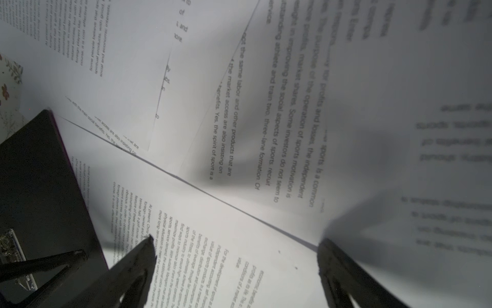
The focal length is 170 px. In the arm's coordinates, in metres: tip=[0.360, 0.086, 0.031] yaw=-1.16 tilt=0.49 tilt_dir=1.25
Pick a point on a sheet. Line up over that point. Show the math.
Sheet: at (91, 49)
Going straight down, the gripper lands at: (248, 226)
Gap right in the picture ≈ -0.132 m
Gap up in the picture ≈ 0.120 m
Picture right, in the arm's axes = (cos(yaw), sin(yaw)) = (cos(-1.16), sin(-1.16)) = (0.399, -0.917)
Picture up, in the arm's axes = (-sin(yaw), cos(yaw)) = (0.917, 0.399)
Move = gap right × picture right + gap up × picture up = -0.132 × (0.399, -0.917) + 0.120 × (0.917, 0.399) = (0.057, 0.169) m
New position = tip + move = (0.360, 0.086) + (0.057, 0.169) = (0.417, 0.255) m
Length of the move = √(0.057² + 0.169²) = 0.178 m
Lined up before the move (within 0.02 m)? 0.178 ≥ 0.02, so no
